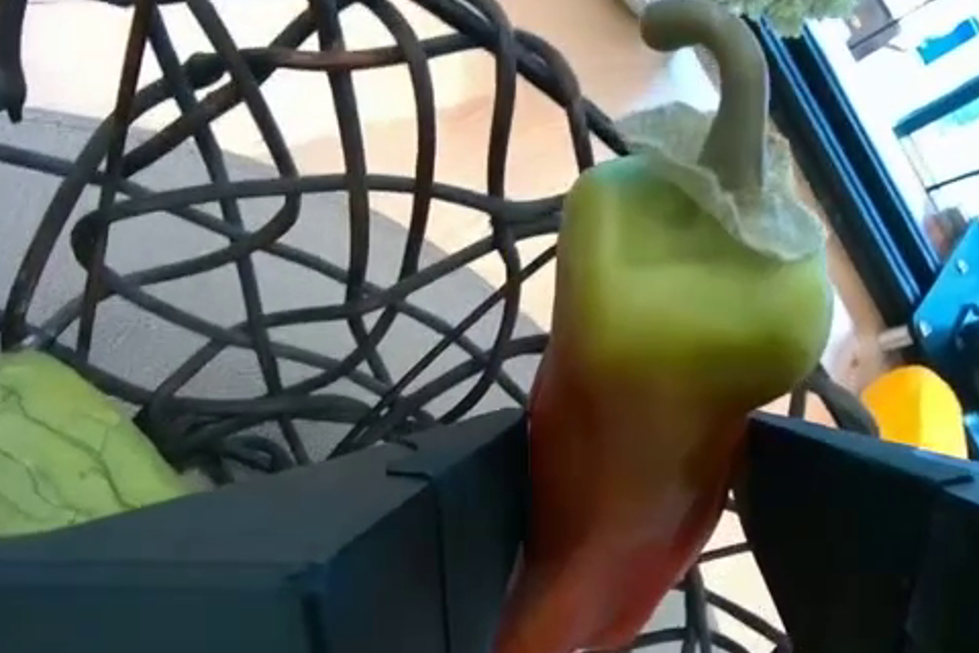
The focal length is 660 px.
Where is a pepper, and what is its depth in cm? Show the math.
Position in the image: (678, 341)
Edge pixels: (551, 330), (806, 375)
Apparent size = √((806 − 551)² + (375 − 330)²) = 259 px
Real size ≈ 3.2 cm
Depth = focal length × real size ÷ apparent size = 660 × 3.2 ÷ 259 = 8.2 cm
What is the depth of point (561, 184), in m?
0.263
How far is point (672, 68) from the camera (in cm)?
34.9
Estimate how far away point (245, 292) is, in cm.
14.7
